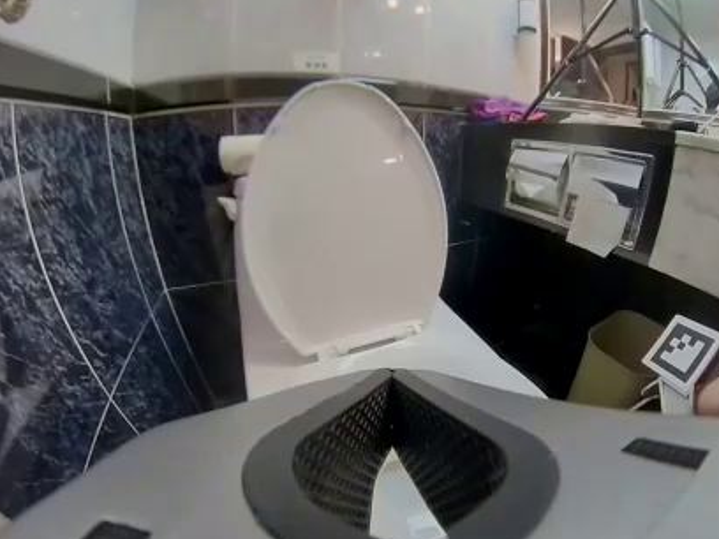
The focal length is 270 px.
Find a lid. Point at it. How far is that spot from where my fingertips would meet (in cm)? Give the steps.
Where the fingertips would meet: pixel (404, 358), depth ≈ 11.0 cm
Lid: pixel (344, 219), depth ≈ 43.1 cm
Ahead = object depth - fingertip depth = 43.1 - 11.0 = 32.1 cm
Right of the fingertips ≈ -7.6 cm
Down from the fingertips ≈ -8.2 cm
Total distance = sqrt(ahead^2 + right^2 + down^2) = sqrt(32.1^2 + (-7.6)^2 + (-8.2)^2) = 34.0 cm
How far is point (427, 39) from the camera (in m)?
0.599
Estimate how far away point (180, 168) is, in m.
0.483
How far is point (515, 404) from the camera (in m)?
0.071
